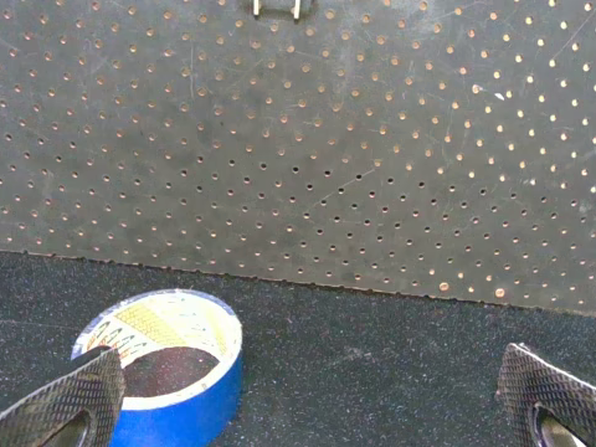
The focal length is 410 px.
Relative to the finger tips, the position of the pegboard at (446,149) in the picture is higher.
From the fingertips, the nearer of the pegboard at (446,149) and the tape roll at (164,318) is the tape roll.
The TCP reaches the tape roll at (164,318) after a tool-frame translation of 0.101 m to the left, 0.106 m down and 0.132 m forward.
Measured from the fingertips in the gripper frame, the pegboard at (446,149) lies 0.103 m to the right, 0.026 m down and 0.248 m forward.
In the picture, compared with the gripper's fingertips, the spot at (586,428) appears lower.
